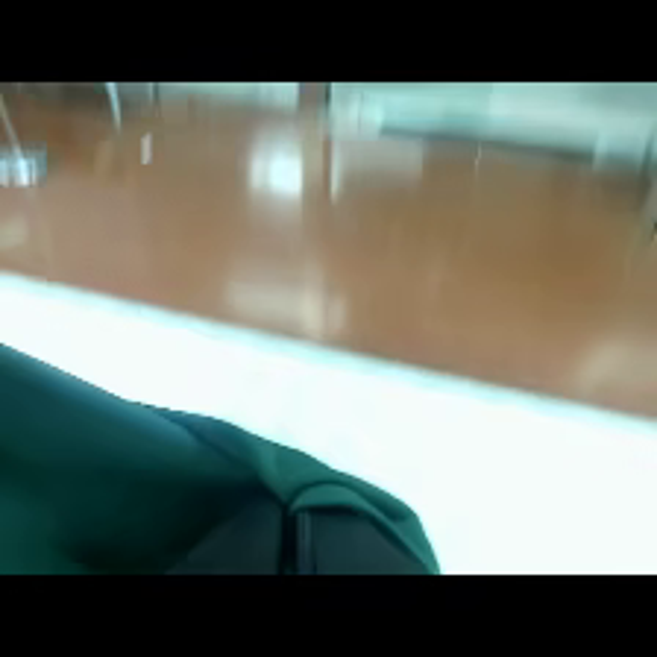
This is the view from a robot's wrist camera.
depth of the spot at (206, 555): 14.0 centimetres.
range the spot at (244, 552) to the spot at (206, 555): 0.8 centimetres.
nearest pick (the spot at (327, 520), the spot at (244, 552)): The spot at (244, 552).
